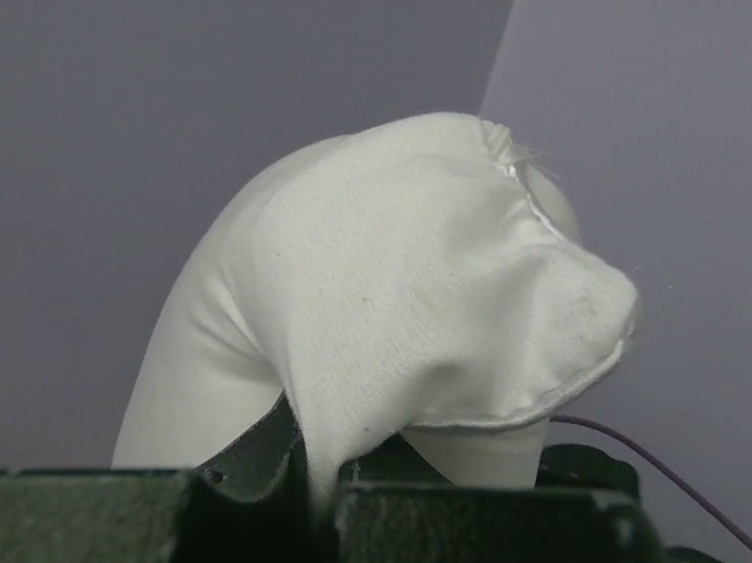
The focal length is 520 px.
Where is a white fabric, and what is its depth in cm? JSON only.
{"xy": [391, 281], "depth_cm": 8.2}
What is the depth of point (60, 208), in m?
0.55
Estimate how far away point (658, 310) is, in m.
0.63
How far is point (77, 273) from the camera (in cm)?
59.7
